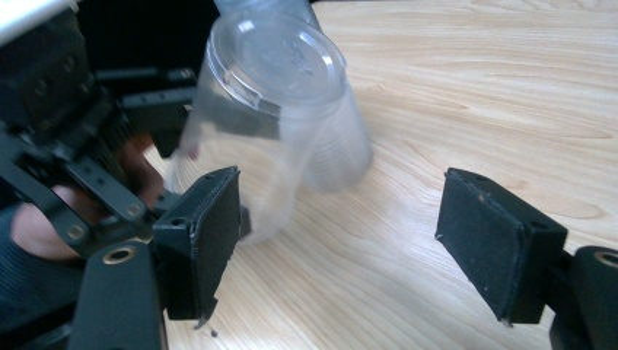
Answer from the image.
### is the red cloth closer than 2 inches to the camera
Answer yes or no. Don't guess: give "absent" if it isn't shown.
absent

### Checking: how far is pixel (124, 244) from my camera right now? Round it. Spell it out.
three inches

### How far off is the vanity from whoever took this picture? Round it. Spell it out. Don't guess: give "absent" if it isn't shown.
absent

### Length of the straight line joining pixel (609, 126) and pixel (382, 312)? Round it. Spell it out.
eight inches

